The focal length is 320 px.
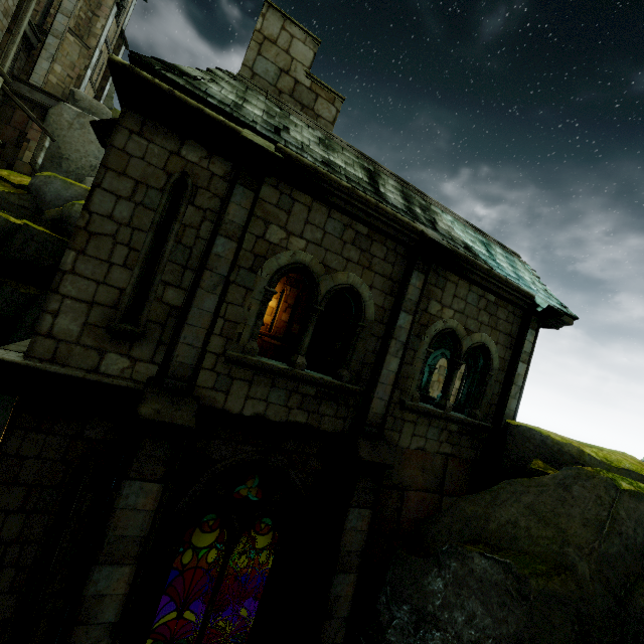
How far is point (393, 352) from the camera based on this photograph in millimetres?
6484

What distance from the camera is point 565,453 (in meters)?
6.71

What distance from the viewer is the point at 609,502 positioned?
4805 millimetres

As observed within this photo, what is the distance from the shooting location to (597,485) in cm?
502

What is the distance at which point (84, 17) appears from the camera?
2288 centimetres

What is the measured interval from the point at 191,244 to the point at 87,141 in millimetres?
24413

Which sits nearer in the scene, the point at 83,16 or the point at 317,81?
the point at 317,81

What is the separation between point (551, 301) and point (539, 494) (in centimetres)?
568

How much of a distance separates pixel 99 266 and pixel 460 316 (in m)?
6.96

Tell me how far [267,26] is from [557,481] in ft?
33.9

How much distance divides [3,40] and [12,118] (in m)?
4.17

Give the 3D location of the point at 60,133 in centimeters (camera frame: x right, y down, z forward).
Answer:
(-1726, -1247, 2128)

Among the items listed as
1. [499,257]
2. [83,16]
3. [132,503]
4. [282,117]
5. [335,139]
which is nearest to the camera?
[132,503]

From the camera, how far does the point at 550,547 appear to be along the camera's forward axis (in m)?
4.91

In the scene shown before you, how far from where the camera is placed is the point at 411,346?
6828 mm

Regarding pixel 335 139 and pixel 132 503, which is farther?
pixel 335 139

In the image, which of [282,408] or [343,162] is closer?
[282,408]

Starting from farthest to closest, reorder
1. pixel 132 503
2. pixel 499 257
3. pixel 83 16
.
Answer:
pixel 83 16, pixel 499 257, pixel 132 503

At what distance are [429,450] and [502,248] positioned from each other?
20.6 feet

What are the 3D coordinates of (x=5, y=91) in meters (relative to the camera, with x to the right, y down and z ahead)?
(-18.18, -13.27, 18.50)

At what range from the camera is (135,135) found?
4688 mm

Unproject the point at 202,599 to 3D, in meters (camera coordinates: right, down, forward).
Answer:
(-2.92, 6.80, 7.90)

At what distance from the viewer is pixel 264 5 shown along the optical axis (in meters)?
6.66
